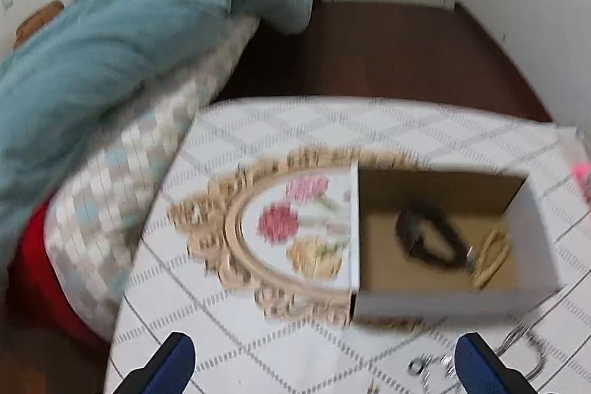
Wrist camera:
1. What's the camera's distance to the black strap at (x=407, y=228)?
About 28.2 cm.
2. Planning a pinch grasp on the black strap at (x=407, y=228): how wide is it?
About 7.5 cm.
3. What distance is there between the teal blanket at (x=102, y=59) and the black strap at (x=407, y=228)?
About 44.6 cm.
